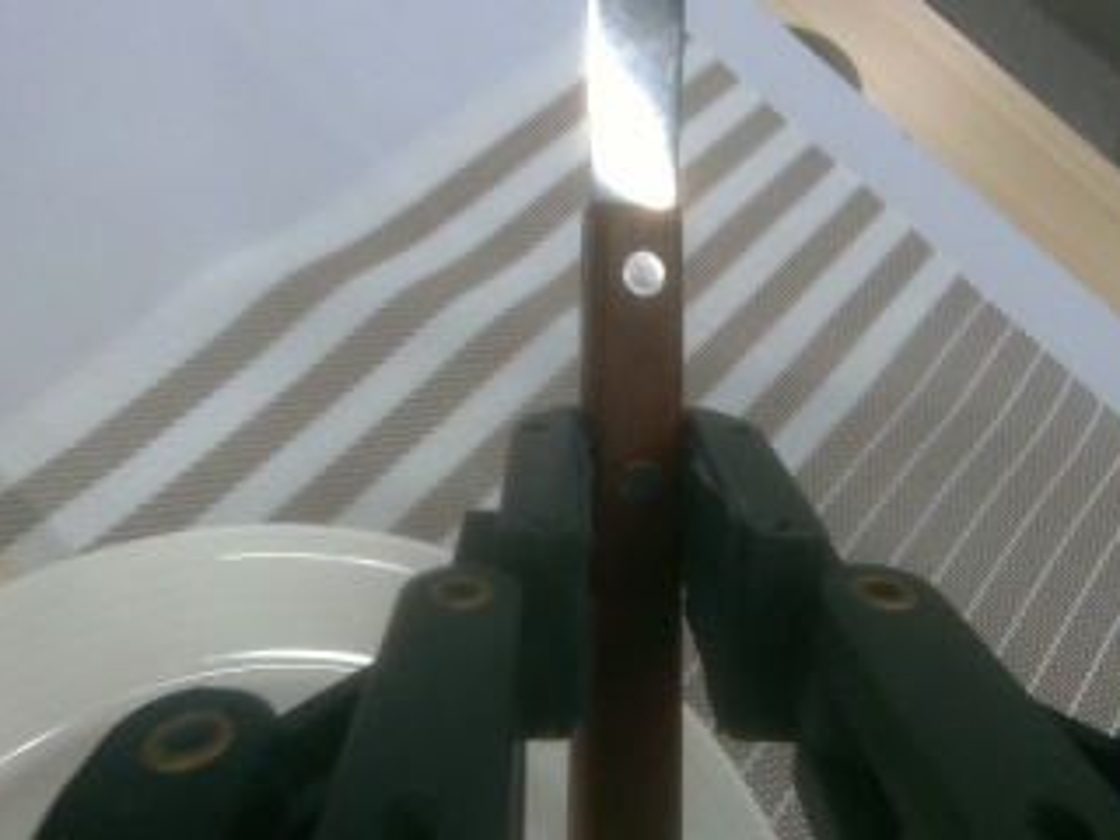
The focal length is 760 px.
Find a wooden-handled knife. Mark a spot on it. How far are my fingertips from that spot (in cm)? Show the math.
Where the fingertips would meet: pixel (622, 464), depth ≈ 11.2 cm
Wooden-handled knife: pixel (628, 334), depth ≈ 8.6 cm
Forward = object depth − fingertip depth = 8.6 − 11.2 = -2.6 cm
Right of the fingertips ≈ -0.1 cm
Down from the fingertips ≈ -1.6 cm
Distance = √(forward² + right² + down²) = √((-2.6)² + (-0.1)² + (-1.6)²) = 3.1 cm
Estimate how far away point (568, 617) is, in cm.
7.1
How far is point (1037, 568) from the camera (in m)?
0.229
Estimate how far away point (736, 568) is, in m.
0.074
